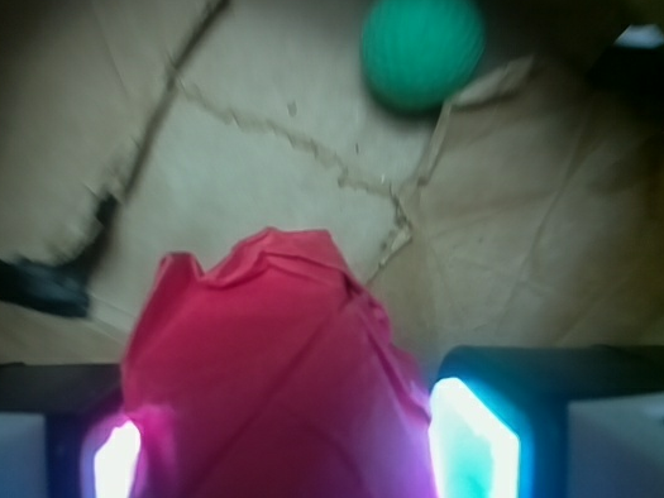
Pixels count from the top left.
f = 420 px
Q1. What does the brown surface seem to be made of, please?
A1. Paper or cardboard, it seems.

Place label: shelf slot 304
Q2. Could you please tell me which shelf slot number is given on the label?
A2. Shelf slot 304.

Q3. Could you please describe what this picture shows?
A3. A gripper with brightly glowing lights at its sides is over a crumpled red item, with a green ball nearby on a creased, torn brown surface.

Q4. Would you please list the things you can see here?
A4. A green ball, a crumpled red item, a torn brown surface and parts of a gripper.

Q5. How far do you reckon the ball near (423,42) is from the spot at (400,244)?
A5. 2.9 inches

